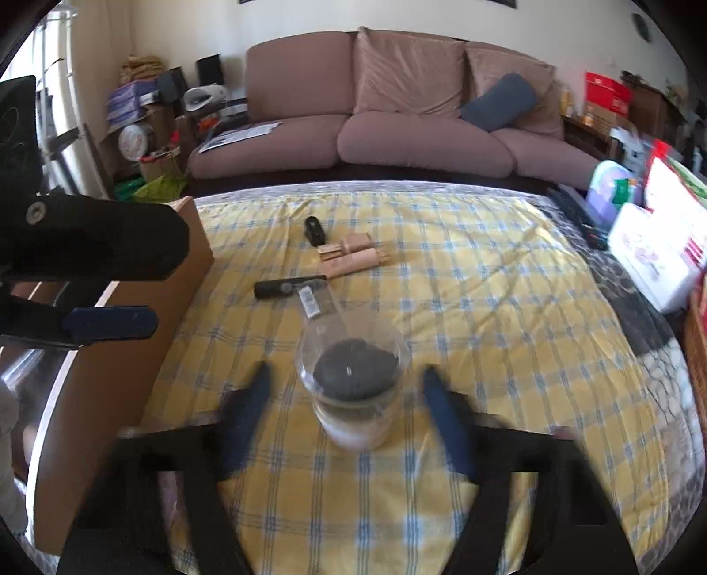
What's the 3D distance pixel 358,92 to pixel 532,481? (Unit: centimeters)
142.7 cm
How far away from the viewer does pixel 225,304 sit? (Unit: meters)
0.250 m
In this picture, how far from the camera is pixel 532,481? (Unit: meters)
0.118 m
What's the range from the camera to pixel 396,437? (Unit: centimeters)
15.9 cm
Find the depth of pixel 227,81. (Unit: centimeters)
114.2 cm
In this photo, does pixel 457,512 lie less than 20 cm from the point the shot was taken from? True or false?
True
